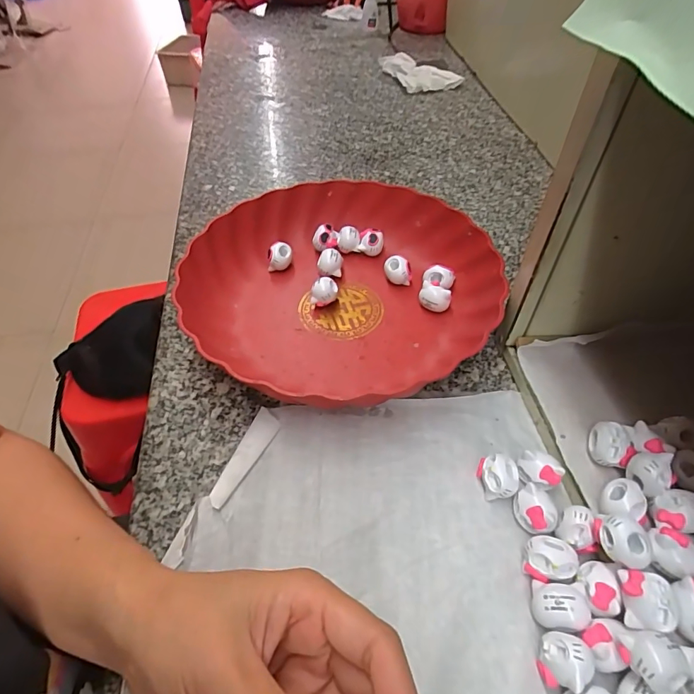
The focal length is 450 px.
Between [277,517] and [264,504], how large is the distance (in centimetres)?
1.1

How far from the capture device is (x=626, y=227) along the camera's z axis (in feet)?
0.879

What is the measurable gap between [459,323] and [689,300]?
155 millimetres

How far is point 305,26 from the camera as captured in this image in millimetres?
989

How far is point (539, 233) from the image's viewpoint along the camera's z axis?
0.264 meters

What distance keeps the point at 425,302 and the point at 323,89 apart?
0.535 metres

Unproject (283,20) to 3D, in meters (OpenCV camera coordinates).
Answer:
(-0.150, -0.767, 1.046)

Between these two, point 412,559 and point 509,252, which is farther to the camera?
point 509,252

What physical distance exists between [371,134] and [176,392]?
447 mm

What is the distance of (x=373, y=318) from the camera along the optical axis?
366 millimetres

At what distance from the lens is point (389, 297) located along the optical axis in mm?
386

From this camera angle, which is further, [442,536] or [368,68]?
[368,68]

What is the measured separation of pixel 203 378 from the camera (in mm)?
333

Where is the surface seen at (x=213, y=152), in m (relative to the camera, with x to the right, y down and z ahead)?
(-0.173, -0.253, 0.579)

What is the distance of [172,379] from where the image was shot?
334 mm

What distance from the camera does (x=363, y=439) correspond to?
0.292 meters

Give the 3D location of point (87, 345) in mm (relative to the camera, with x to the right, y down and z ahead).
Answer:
(-379, -2, 654)

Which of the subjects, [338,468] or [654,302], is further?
[654,302]

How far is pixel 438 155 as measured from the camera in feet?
1.831

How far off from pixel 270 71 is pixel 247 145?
12.20 inches

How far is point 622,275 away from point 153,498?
0.330 metres

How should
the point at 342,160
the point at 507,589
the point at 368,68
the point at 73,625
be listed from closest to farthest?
the point at 73,625
the point at 507,589
the point at 342,160
the point at 368,68

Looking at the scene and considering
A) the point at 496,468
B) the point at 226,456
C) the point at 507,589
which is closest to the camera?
the point at 507,589
